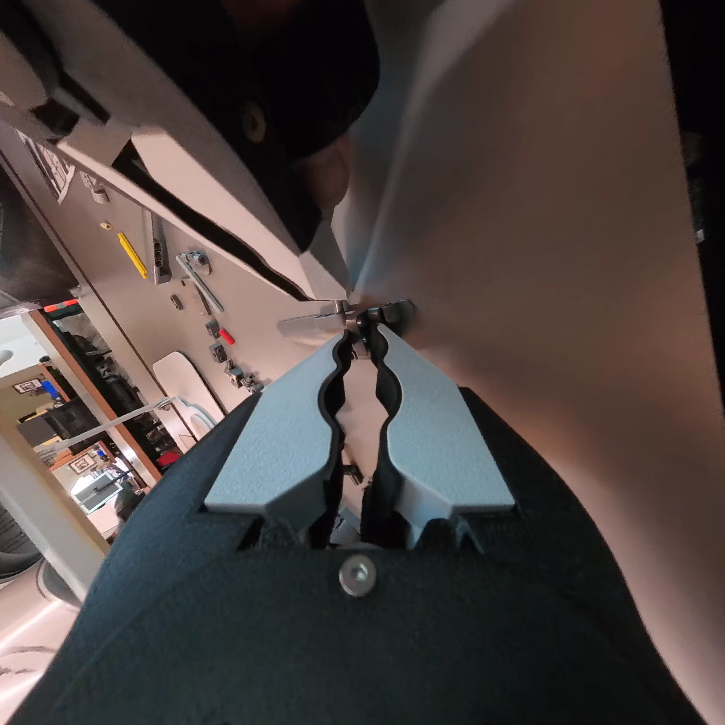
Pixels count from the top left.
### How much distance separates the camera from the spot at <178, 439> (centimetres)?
61.0 cm or so.

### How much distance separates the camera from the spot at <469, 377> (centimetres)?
13.8 cm or so.

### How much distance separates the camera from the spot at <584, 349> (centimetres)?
10.5 cm or so.

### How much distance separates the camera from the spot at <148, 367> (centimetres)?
47.8 cm or so.

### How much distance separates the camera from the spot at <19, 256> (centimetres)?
44.1 cm or so.

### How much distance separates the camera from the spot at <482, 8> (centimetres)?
8.1 cm or so.

